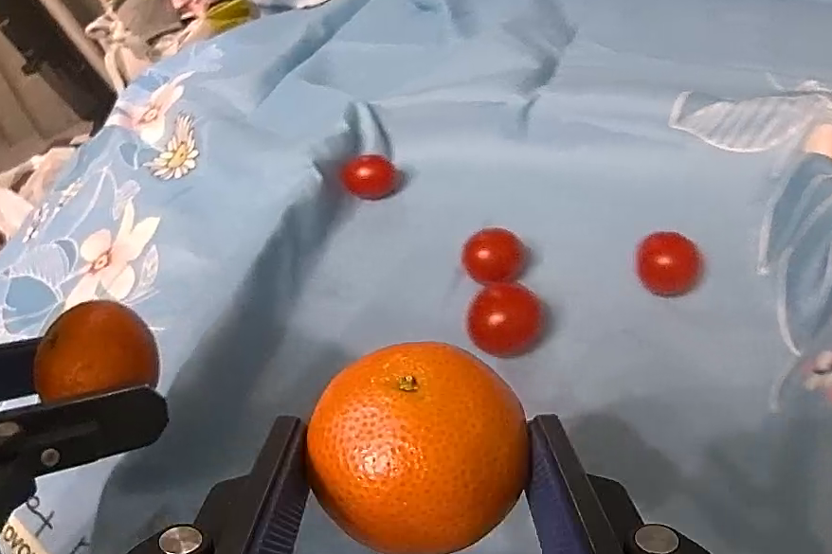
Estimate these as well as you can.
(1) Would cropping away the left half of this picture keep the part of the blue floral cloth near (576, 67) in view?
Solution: Yes
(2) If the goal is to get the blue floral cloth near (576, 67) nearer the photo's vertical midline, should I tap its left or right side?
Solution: Right
